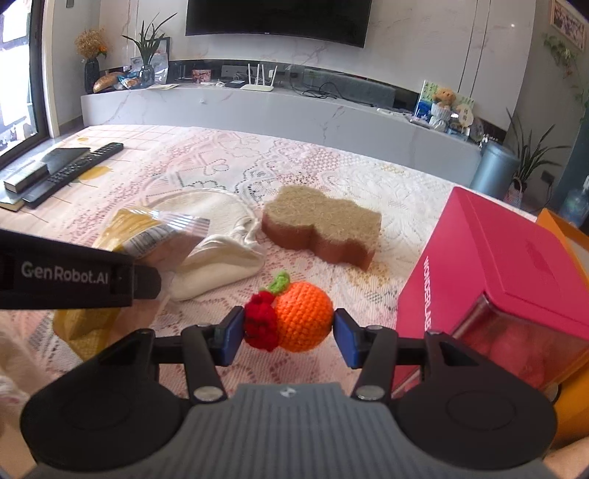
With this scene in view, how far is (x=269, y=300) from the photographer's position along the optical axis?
5.01 inches

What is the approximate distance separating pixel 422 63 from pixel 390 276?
174.0 cm

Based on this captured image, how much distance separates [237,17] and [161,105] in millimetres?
788

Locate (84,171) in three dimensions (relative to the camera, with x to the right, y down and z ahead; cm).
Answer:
(-34.2, -12.8, 34.8)

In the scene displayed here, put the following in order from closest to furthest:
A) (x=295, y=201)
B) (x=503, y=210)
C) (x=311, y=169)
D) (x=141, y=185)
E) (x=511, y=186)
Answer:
(x=503, y=210) → (x=295, y=201) → (x=141, y=185) → (x=311, y=169) → (x=511, y=186)

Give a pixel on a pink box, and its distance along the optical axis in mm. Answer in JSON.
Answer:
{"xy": [508, 265], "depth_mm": 105}

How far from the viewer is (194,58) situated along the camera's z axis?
155.6 cm

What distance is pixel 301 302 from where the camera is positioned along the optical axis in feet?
0.40

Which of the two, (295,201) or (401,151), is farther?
(401,151)

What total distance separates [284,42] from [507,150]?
1.53 metres

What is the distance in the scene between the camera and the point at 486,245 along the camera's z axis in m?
0.12

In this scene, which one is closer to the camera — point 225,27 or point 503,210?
point 503,210

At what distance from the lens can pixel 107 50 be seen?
1486 mm

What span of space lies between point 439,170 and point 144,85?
2.13 metres

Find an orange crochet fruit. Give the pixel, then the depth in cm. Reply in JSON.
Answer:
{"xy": [300, 317], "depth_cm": 11.9}

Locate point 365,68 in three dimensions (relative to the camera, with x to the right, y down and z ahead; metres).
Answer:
(0.464, -1.134, 1.426)

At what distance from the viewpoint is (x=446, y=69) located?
1276 millimetres

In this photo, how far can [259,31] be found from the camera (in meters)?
1.31

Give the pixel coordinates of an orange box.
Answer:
[567,236]

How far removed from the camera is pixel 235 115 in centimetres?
155.7
